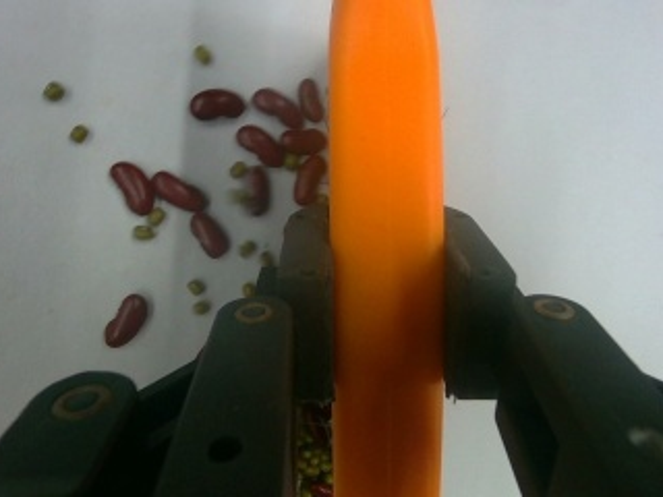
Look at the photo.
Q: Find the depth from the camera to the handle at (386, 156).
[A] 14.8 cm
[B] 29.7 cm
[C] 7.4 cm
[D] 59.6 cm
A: [C] 7.4 cm
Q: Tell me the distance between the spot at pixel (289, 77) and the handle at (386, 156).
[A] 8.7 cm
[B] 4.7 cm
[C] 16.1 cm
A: [A] 8.7 cm
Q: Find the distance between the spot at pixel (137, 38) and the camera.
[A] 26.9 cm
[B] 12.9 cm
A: [B] 12.9 cm
